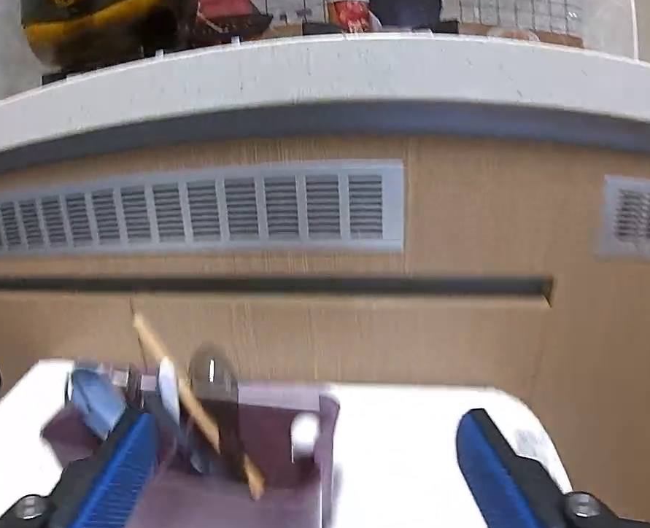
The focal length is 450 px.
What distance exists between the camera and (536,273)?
1.298ft

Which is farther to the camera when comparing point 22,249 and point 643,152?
point 22,249

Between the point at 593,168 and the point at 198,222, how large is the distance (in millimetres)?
377

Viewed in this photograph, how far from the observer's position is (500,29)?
31.45 inches

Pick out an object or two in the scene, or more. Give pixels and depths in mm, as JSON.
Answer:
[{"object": "white countertop", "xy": [308, 70], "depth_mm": 335}, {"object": "wooden chopstick", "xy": [198, 409], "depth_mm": 274}]

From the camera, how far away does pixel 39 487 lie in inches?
11.97

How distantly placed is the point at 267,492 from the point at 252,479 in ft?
0.232

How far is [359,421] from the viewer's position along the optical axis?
0.402 meters

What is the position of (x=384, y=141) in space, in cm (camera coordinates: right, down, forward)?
(5.2, -10.5, 37.3)

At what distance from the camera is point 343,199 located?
0.395 m

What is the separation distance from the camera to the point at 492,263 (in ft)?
1.309

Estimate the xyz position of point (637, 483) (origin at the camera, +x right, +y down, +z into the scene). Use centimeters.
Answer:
(46.3, 30.9, 48.0)

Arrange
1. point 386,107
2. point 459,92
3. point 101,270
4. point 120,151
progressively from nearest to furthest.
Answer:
point 459,92 → point 386,107 → point 120,151 → point 101,270

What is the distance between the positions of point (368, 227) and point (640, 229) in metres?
0.276

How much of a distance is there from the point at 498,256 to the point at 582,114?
0.156m

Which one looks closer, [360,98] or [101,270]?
[360,98]

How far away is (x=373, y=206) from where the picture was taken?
1.292ft

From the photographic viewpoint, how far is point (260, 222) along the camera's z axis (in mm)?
411
